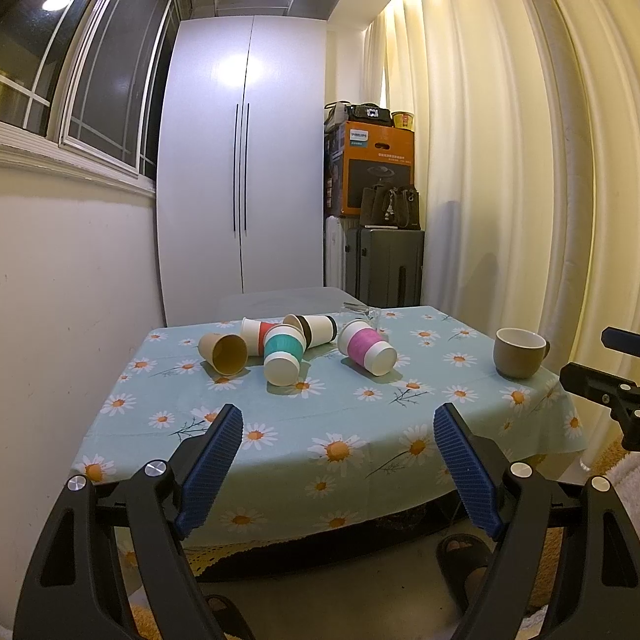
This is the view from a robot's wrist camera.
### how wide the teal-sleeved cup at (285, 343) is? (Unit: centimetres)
6.1 centimetres.

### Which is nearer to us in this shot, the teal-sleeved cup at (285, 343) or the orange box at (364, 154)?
The teal-sleeved cup.

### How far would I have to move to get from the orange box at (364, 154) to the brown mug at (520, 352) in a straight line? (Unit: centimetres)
136.6 centimetres.

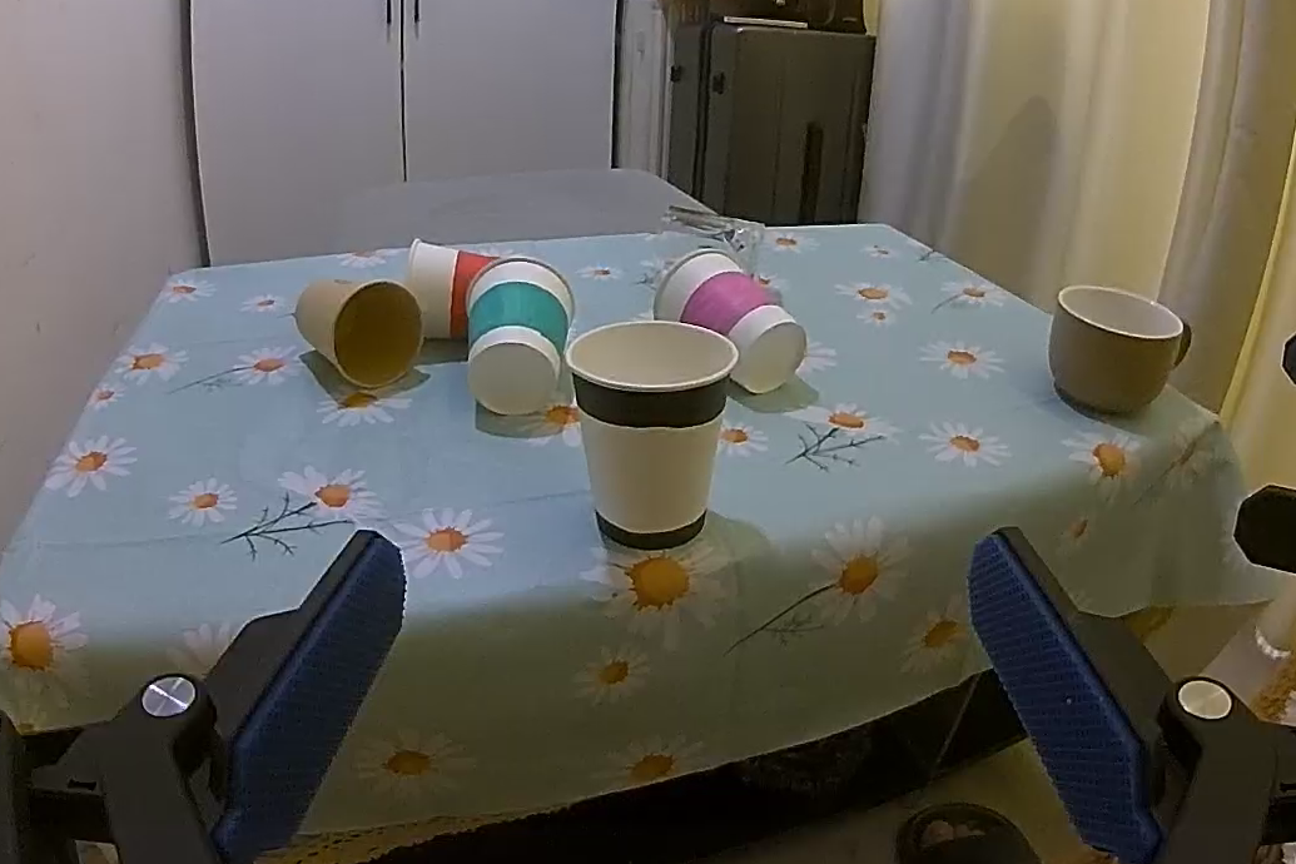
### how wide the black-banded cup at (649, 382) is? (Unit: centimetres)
5.9 centimetres.

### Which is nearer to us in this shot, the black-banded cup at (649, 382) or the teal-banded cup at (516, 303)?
The black-banded cup.

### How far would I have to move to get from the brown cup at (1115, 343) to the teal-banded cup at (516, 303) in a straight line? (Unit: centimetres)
38.8 centimetres.

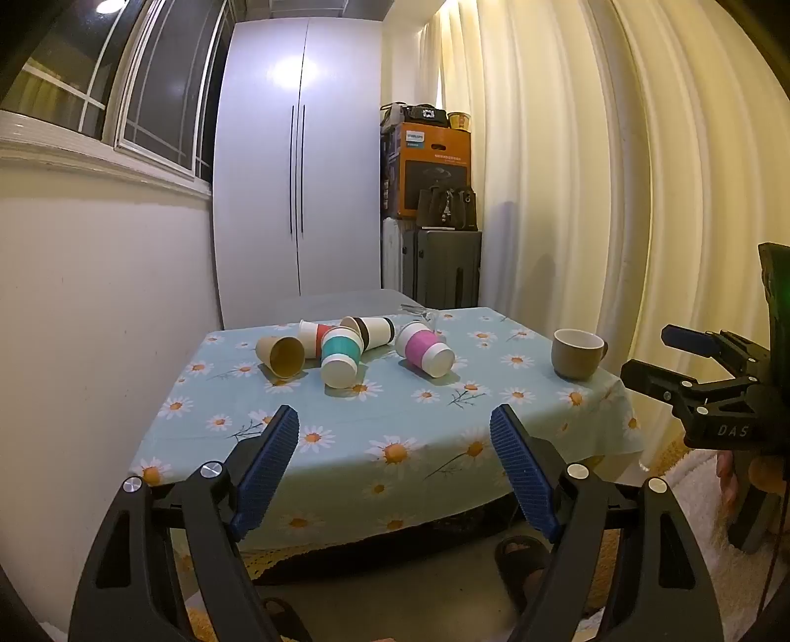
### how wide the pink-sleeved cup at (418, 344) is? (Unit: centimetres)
6.0 centimetres.

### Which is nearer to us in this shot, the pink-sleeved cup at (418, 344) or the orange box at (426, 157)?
The pink-sleeved cup.

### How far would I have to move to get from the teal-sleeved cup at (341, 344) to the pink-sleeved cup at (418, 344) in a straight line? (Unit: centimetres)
12.5 centimetres.

